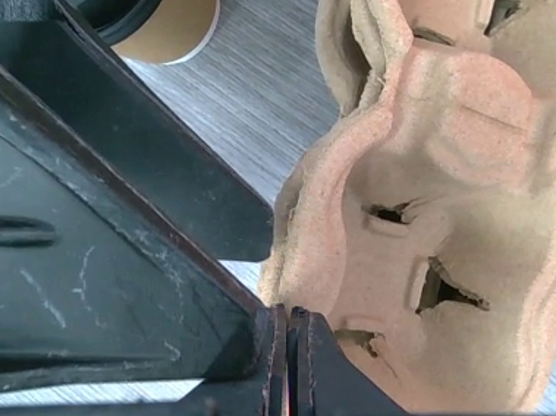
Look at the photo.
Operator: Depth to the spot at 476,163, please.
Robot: 16.8 cm
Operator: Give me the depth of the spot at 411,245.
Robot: 18.4 cm
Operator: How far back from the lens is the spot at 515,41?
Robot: 19.8 cm
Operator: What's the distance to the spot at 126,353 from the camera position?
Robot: 9.0 cm
